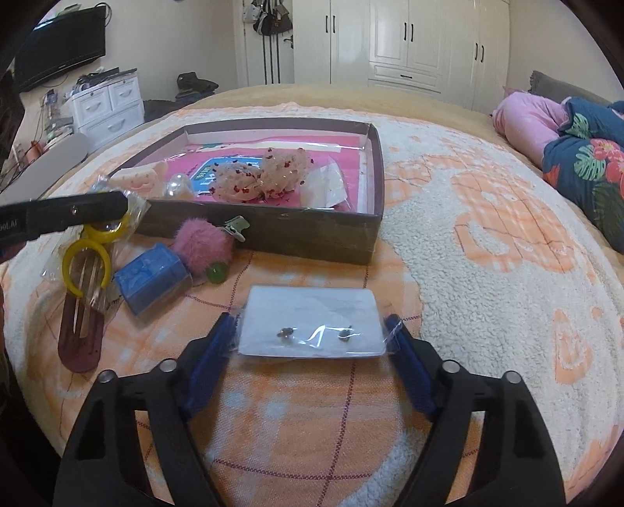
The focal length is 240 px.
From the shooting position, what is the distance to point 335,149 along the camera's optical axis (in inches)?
11.61

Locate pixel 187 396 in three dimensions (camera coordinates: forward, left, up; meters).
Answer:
(0.061, 0.040, -0.046)

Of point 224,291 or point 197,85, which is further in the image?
point 197,85

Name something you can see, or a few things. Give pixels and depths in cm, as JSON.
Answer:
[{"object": "earring card", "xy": [312, 321], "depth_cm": 10.5}]

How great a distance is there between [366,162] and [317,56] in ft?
8.431

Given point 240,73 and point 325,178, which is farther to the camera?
point 240,73

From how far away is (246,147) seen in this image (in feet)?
1.003

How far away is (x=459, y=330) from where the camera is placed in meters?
0.108

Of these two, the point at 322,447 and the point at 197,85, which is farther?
the point at 197,85

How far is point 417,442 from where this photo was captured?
0.230 feet

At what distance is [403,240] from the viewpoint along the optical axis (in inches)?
6.51

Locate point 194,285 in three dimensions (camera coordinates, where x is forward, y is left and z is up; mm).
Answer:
(137, 72, -18)

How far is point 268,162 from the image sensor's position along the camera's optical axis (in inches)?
7.33

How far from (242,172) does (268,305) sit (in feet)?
0.423

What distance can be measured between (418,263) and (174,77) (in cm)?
268.7

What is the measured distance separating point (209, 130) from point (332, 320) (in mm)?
360

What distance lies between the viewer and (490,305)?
117mm

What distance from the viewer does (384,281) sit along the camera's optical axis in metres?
0.139
